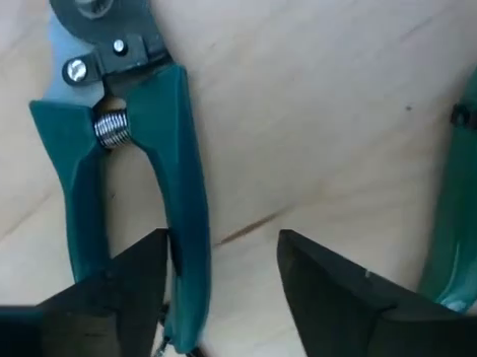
To face the pruning shears at 175,160 head-on, the hand should translate 15 mm left and 29 mm up.
Measured from the camera, the pruning shears at 175,160 is 98 mm away.
